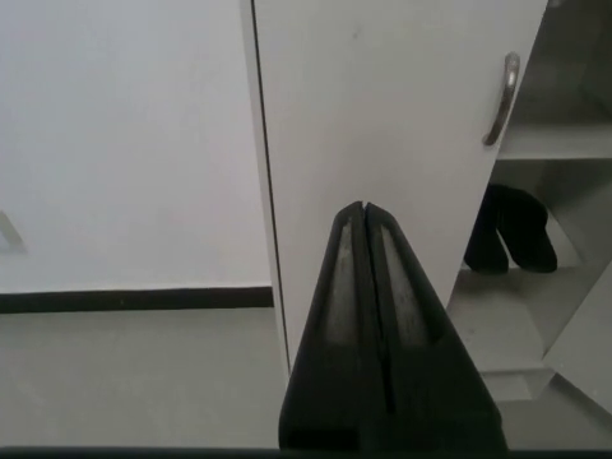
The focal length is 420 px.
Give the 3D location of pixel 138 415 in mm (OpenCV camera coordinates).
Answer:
(-387, 430, 979)

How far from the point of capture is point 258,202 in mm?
929

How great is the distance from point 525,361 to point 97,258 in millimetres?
1027

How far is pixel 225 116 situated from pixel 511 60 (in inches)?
20.87

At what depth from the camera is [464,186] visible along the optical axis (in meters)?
0.526

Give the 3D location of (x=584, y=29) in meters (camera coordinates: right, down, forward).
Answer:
(0.492, -0.353, 0.706)

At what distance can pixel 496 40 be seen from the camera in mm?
404

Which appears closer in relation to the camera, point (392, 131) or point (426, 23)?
point (426, 23)

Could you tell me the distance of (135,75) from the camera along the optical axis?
752 millimetres

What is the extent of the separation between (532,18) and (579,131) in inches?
11.96

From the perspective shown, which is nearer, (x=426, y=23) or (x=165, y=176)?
(x=426, y=23)

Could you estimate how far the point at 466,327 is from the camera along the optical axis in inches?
37.05

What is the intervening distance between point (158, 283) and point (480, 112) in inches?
35.89

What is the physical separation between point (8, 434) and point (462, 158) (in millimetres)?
1116

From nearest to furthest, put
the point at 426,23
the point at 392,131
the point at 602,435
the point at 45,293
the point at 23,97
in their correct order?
the point at 426,23
the point at 392,131
the point at 23,97
the point at 602,435
the point at 45,293

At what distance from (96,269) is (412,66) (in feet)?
3.102

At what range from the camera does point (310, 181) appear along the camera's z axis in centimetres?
50.9

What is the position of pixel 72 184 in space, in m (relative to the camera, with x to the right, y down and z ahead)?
(-0.490, -0.095, 0.902)

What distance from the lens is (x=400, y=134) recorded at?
0.471 m

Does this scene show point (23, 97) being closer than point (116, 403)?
Yes

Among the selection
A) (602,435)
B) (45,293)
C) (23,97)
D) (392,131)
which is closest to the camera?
(392,131)

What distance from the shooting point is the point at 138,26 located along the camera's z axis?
0.700m

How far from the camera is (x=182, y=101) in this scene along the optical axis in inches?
30.74
